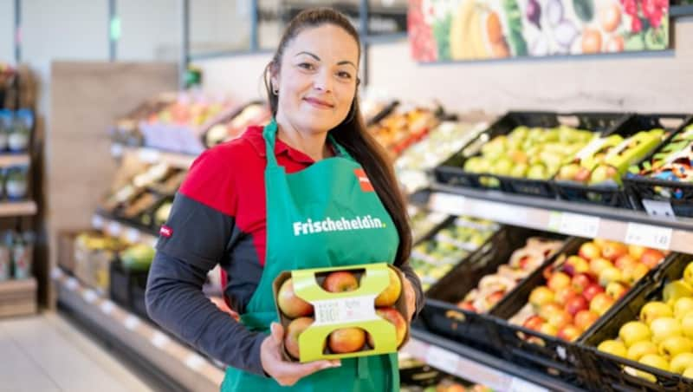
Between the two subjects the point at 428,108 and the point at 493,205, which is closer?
the point at 493,205

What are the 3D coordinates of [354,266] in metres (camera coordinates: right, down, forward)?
(0.01, 0.13, 1.72)

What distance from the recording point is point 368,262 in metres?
1.85

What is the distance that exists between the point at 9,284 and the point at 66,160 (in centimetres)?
89

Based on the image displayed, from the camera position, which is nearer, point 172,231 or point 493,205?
point 172,231

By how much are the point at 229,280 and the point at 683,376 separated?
1173mm

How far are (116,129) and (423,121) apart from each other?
9.77 ft

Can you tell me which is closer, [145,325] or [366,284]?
[366,284]

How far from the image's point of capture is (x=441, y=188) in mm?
3361

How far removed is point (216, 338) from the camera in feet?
5.68

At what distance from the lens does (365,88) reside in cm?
477

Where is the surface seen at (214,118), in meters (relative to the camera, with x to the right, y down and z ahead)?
(-0.75, -0.44, 5.36)

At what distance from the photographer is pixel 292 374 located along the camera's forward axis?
164 centimetres

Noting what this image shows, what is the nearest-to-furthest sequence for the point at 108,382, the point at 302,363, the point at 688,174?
the point at 302,363
the point at 688,174
the point at 108,382

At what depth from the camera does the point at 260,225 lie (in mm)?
1800

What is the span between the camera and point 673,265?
2.78 meters

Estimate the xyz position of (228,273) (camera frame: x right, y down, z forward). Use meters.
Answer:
(-0.23, 0.15, 1.86)

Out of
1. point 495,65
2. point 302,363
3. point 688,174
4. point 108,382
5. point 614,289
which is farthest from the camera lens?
point 108,382

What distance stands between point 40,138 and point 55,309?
3.89 feet

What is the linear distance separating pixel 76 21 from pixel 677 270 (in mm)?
9055

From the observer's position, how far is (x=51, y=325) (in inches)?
243

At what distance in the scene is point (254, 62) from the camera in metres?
5.89

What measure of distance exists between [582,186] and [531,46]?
1.03 m
